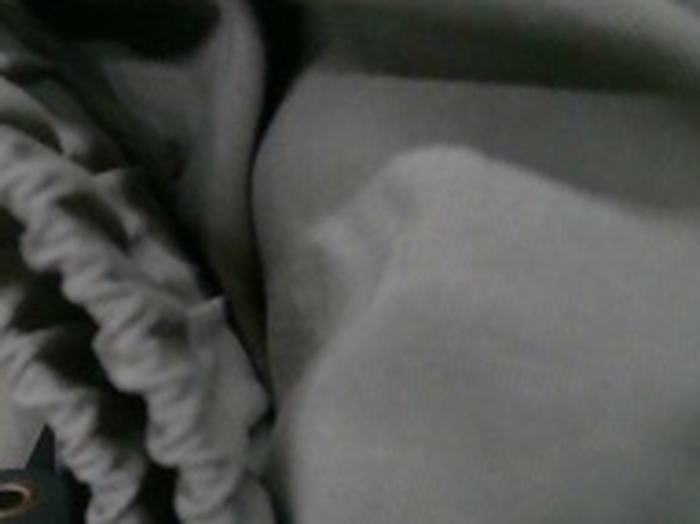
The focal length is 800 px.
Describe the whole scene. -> Grey fabric fills nearly all of the view, lying in soft folds on the right and bunched into ruffled strips on the left. A dark object with a gold-coloured ring is partly visible in the bottom left corner. The image is dim and blurry.
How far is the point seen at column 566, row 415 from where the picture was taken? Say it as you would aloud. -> Fifty-seven millimetres
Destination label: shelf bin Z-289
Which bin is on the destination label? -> Bin Z-289
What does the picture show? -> A blurry close-up of grey fabric, with smooth folds on the right and gathered, ruffled strips on the left.
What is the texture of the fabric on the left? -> It is gathered into tight, wrinkled ruffles.
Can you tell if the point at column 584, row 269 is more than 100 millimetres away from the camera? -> No
